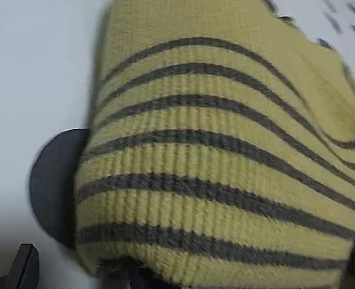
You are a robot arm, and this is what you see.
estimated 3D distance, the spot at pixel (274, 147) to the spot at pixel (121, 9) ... 4.2 inches
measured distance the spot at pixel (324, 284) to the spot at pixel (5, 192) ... 6.3 inches
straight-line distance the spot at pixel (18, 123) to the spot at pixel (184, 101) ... 3.3 inches
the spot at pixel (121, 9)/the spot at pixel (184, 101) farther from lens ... the spot at pixel (121, 9)
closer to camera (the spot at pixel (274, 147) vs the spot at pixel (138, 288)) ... the spot at pixel (138, 288)
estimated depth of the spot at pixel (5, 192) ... 4.6 inches
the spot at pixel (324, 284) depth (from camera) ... 5.2 inches
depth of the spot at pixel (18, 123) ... 5.3 inches
